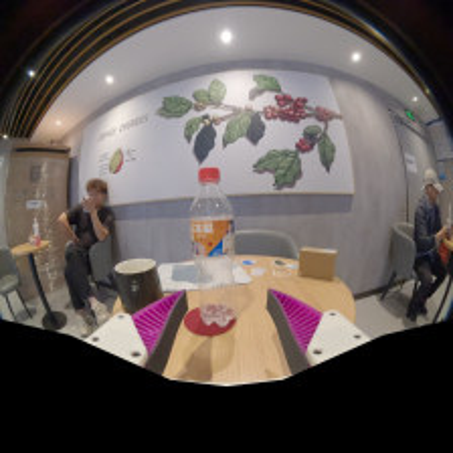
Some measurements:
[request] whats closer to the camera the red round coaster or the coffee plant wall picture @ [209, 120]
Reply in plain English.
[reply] The red round coaster, I think.
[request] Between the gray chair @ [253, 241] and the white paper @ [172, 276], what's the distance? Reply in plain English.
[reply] Straight line: 32.1 inches.
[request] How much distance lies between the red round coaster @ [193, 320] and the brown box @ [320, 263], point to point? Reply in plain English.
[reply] Looks like 13.4 inches.
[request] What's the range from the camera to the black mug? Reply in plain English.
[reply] That's 10.7 inches.
